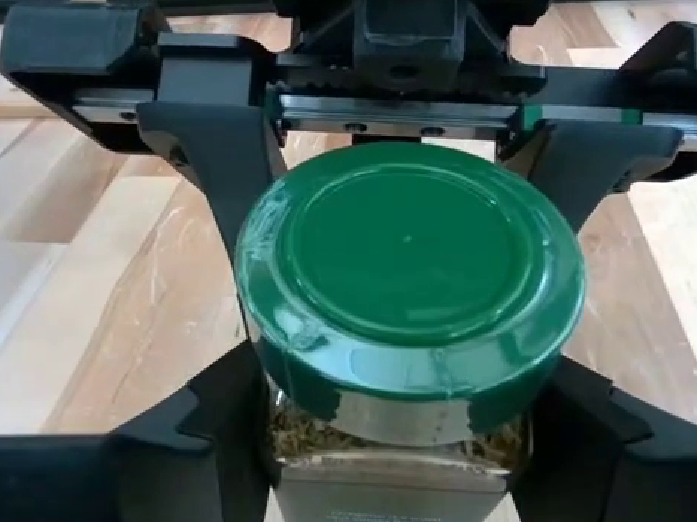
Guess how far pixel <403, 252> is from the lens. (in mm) The camera is 67 mm from pixel <403, 252>.
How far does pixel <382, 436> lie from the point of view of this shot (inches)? Approximately 2.5 in.
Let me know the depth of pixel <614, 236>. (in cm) That's 21.6 cm.
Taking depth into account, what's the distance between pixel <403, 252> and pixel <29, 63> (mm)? roughly 97 mm
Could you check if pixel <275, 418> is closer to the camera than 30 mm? no
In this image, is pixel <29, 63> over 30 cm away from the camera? no
